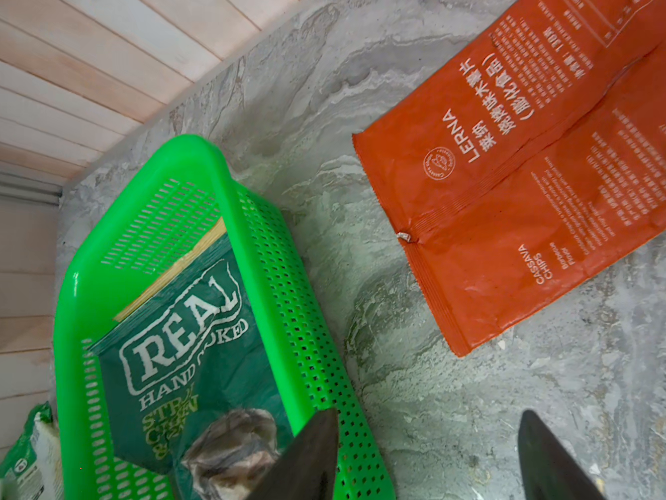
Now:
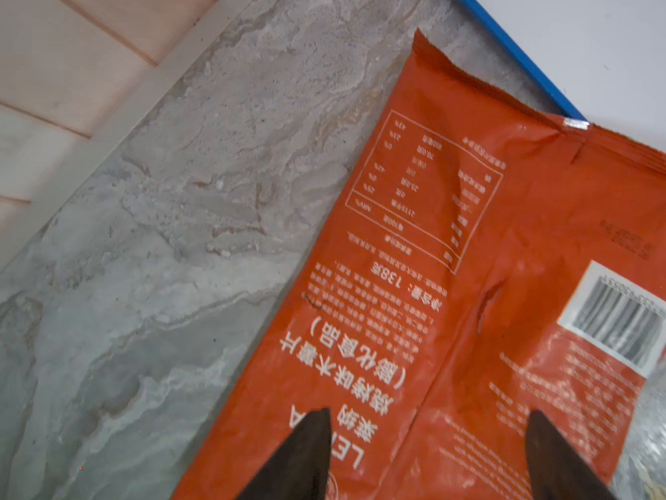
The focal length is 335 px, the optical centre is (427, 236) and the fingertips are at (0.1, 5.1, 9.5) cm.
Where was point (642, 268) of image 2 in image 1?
out of view
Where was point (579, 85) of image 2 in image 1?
out of view
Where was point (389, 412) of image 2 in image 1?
[508, 134]
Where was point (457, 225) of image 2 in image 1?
[629, 5]
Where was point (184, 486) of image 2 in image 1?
[372, 127]
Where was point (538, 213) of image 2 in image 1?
out of view
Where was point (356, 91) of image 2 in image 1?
out of view
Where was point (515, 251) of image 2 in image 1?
out of view
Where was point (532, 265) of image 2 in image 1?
out of view
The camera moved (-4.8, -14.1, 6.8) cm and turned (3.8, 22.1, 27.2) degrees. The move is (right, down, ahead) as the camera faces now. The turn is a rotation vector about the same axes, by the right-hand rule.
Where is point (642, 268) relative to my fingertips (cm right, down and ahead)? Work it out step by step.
In image 1: out of view, so can't triangulate
Depth ≈ 14.9 cm
Right of the camera = (x − centre x) × depth / focal length = (642 − 427) × 14.9 / 335 = 9.6 cm
Down from the camera = (y − centre y) × depth / focal length = (268 − 236) × 14.9 / 335 = 1.4 cm
Offset = (right, down, depth) − fingertips = (9.6, 1.4, 14.9) − (0.1, 5.1, 9.5) = (9.5, -3.7, 5.4) cm
Is that point where the fingertips would close? no
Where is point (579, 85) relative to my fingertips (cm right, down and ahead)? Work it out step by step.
In image 1: out of view, so can't triangulate
Depth ≈ 17.8 cm
Right of the camera ≈ 8.1 cm
Down from the camera ≈ -7.5 cm
Offset = (right, down, depth) − fingertips = (8.1, -7.5, 17.8) − (0.1, 5.1, 9.5) = (8.0, -12.6, 8.3) cm
Is that point where the fingertips would close? no
